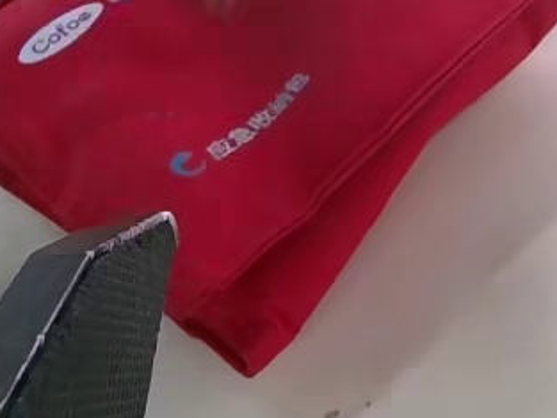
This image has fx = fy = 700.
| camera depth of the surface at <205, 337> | 17.5cm |
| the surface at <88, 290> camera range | 7.4cm |
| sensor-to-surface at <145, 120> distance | 19.7cm |
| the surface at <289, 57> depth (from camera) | 19.7cm |
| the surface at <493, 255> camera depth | 18.9cm |
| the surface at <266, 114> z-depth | 18.8cm |
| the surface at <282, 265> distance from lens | 16.8cm |
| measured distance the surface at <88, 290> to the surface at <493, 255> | 14.0cm |
